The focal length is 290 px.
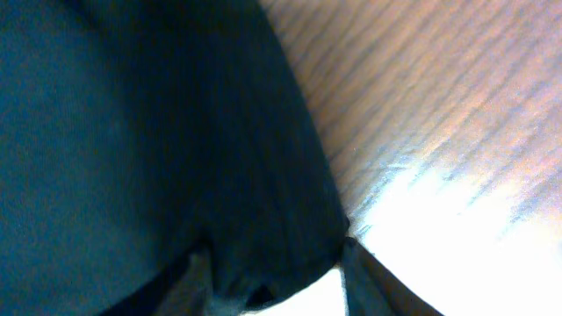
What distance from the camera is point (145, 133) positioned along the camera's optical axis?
0.092 metres

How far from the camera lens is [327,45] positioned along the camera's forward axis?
84mm

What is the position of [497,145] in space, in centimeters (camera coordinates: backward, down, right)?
(-8.4, -0.3, 6.5)

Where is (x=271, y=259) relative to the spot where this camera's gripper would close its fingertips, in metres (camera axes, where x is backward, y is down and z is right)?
(0.000, -0.001, -0.002)

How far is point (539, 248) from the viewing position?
8.8cm

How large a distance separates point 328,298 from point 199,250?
51 millimetres

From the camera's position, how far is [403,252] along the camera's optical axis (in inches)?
3.70

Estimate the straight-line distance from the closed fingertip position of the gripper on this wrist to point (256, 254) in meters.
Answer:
0.007

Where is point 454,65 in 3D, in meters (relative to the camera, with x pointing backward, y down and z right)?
(-0.081, -0.026, 0.050)

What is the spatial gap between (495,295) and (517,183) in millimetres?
38

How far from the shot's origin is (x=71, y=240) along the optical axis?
0.102 metres

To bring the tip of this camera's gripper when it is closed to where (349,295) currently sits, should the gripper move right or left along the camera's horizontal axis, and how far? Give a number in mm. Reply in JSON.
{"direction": "right", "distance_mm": 22}

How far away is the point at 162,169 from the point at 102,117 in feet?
0.084

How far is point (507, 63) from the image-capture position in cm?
7.9

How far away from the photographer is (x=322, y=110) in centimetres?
8.8

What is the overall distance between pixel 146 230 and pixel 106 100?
4.5 centimetres

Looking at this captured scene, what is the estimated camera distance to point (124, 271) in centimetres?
10.4

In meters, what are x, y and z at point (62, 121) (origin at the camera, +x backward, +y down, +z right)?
(-0.094, -0.012, -0.072)

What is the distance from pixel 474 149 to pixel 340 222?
46mm

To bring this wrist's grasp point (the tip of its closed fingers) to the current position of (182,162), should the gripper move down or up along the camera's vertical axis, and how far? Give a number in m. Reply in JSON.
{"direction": "up", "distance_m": 0.033}

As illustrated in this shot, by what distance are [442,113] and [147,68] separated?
0.296 feet

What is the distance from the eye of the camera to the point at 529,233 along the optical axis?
0.088 metres
